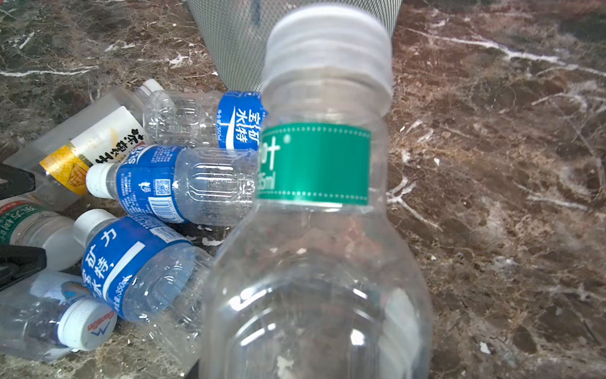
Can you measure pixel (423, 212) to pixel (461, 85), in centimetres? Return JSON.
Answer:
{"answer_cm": 17.1}
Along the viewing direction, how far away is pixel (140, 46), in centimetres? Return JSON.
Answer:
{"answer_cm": 39.9}
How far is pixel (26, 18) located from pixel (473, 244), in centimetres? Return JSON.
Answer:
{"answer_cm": 72.0}
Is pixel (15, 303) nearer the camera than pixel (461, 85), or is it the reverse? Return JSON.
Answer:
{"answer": "pixel (15, 303)"}
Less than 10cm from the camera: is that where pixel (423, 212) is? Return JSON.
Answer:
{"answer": false}
